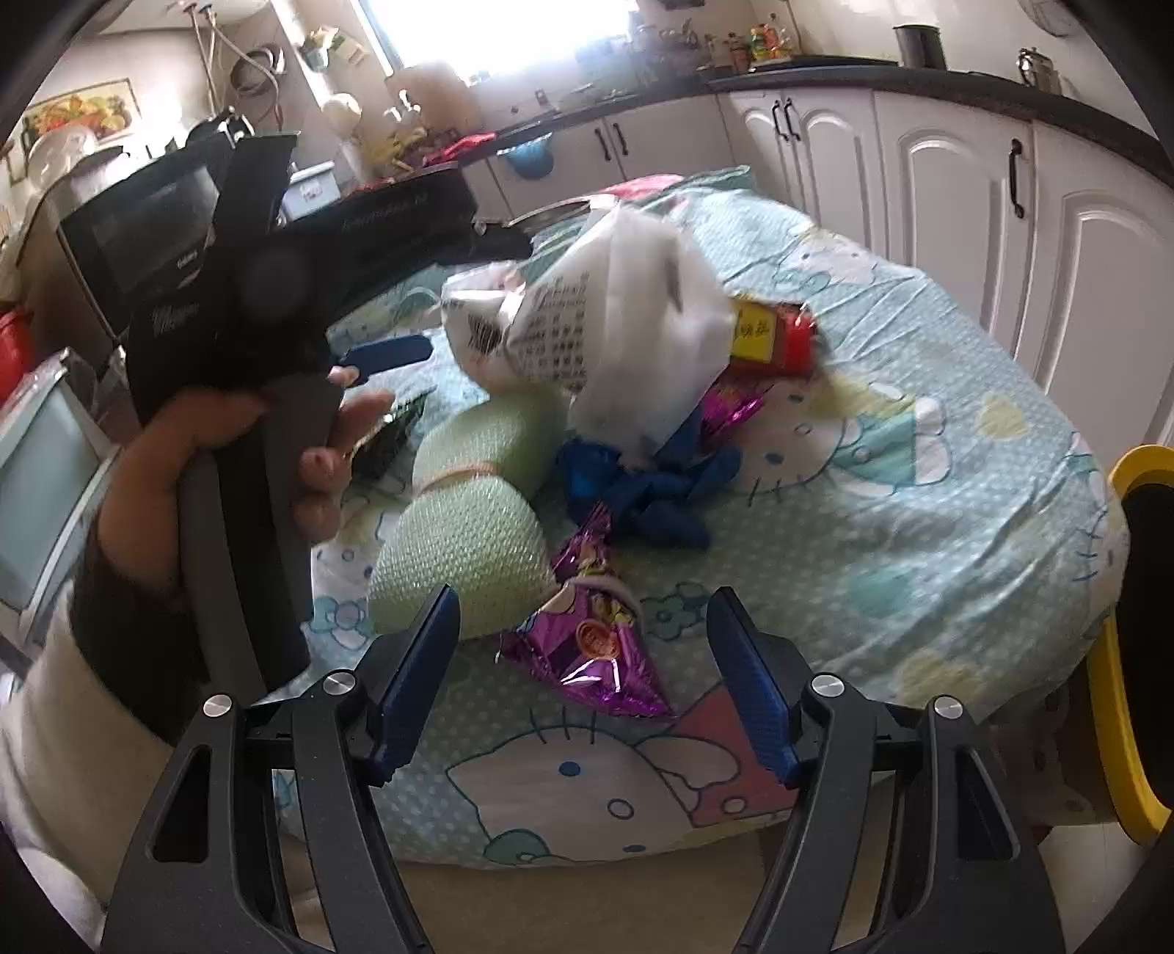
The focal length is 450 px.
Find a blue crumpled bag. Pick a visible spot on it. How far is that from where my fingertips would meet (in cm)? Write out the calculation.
Where the fingertips would meet: at (587, 606), depth ≈ 12.9 cm
Blue crumpled bag: at (653, 492), depth ≈ 16.0 cm
Ahead = object depth - fingertip depth = 16.0 - 12.9 = 3.1 cm
Right of the fingertips ≈ 2.4 cm
Down from the fingertips ≈ -3.3 cm
Distance = √(ahead² + right² + down²) = √(3.1² + 2.4² + (-3.3)²) = 5.1 cm
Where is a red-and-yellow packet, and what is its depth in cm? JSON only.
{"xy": [770, 334], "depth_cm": 17.7}
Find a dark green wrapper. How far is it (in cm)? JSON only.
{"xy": [396, 433], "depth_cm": 25.2}
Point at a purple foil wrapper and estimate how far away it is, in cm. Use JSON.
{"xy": [594, 646], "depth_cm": 12.1}
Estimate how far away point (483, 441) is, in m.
0.187
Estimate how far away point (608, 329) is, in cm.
13.1
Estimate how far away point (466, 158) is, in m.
1.189
